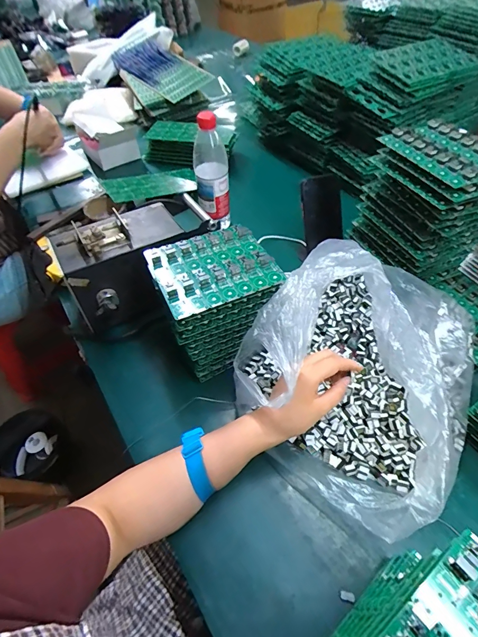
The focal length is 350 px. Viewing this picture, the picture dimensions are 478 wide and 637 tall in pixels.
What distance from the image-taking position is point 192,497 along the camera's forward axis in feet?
1.269

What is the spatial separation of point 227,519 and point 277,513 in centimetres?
5.9

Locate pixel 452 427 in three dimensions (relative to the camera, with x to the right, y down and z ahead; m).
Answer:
(0.267, 0.136, 0.437)

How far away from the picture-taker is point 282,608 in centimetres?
35.2

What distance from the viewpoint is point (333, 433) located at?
0.444 m

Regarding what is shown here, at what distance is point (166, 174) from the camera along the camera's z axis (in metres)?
0.857

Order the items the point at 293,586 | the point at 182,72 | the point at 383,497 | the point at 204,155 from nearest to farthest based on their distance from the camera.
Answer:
the point at 293,586 < the point at 383,497 < the point at 204,155 < the point at 182,72

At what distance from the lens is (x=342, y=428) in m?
0.447

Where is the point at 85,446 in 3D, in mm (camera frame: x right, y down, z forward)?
(-420, 352, 961)

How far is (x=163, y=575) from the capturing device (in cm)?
43.5

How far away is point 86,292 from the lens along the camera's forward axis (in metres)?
0.505

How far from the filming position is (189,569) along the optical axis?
14.49 inches

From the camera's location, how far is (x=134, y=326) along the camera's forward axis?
0.576 meters

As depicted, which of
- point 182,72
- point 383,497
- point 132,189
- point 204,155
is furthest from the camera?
point 182,72

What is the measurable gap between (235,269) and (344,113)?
51.1 centimetres

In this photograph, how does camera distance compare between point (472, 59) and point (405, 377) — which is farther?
point (472, 59)

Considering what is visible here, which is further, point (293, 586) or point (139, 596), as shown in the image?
point (139, 596)

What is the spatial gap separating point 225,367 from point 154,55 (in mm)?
1086

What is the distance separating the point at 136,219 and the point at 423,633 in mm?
554

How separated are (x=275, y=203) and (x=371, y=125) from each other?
0.427 m

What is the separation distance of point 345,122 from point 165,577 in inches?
34.07

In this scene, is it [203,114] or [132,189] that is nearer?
[203,114]

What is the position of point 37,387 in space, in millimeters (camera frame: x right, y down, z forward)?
(-672, 232, 1168)
